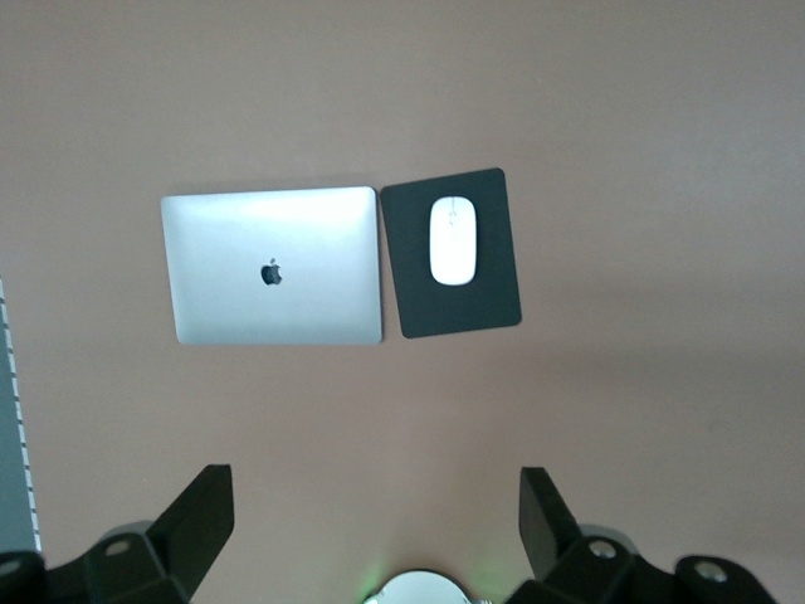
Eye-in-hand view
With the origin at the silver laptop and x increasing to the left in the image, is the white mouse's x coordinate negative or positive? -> negative
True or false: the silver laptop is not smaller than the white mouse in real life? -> true
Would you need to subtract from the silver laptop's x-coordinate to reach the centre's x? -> no
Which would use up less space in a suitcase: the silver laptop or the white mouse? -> the white mouse
